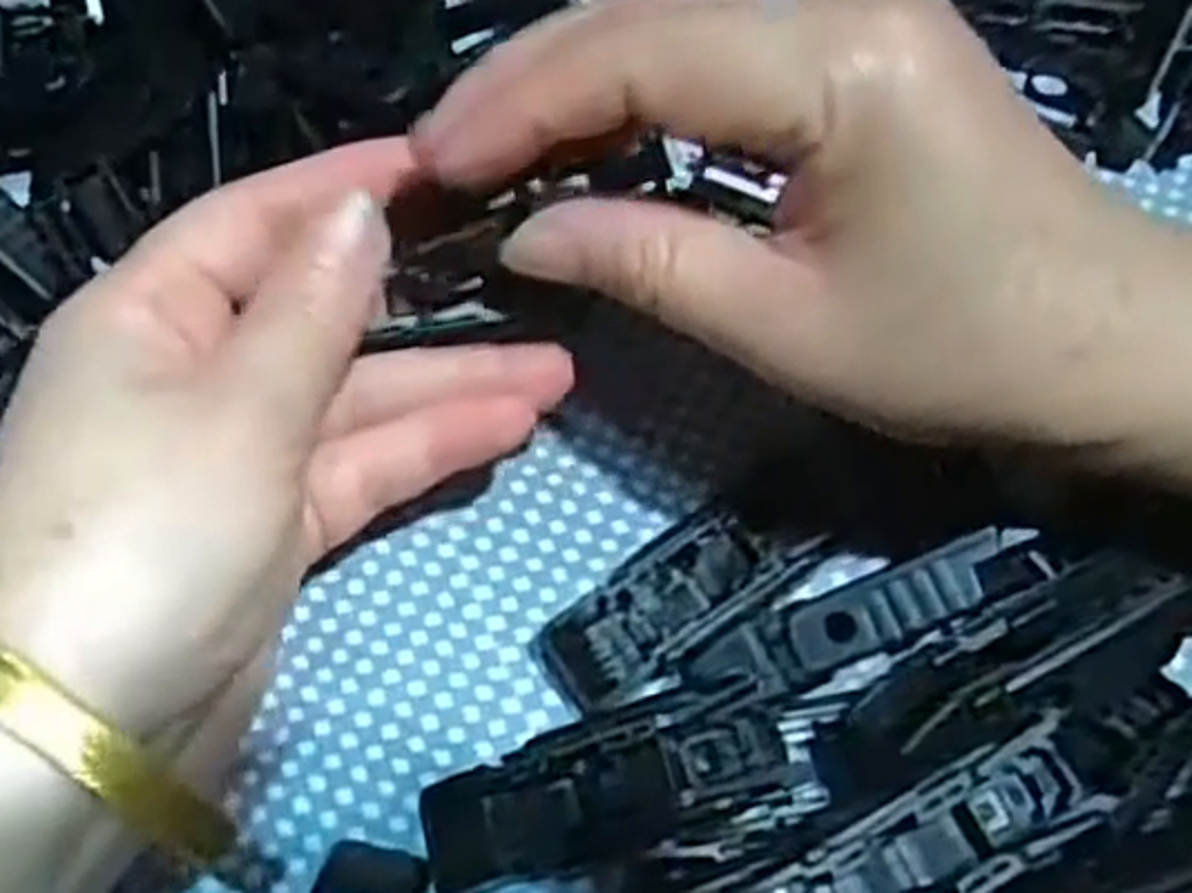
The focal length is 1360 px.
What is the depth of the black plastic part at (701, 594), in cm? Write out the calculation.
Opposite edges: (564, 699), (810, 533)
Real span ~ 5.7 cm
Apparent span = sqrt((810 - 564)**2 + (699 - 533)**2) = 297 px
Depth = focal length * real span / apparent span = 1360 * 5.7 / 297 = 26.1 cm
